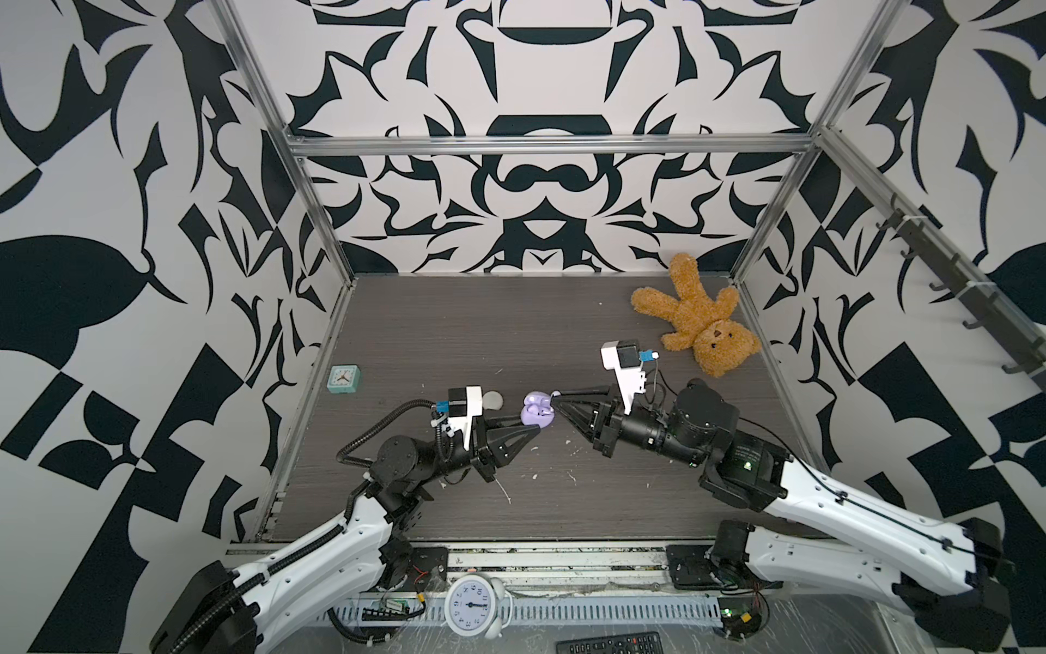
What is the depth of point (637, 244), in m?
1.220
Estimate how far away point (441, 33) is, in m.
0.797
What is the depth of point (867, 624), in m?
0.712
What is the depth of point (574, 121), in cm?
94.0
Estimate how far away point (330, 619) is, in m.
0.703
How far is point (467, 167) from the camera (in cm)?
101.6
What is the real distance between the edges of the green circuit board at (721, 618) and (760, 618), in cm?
6.5
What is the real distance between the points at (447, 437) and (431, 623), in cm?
36.7
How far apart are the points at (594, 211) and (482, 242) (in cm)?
32.6
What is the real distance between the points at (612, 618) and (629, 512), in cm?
18.2
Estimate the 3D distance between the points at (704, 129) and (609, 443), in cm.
79.3
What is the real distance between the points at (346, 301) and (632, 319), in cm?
82.9
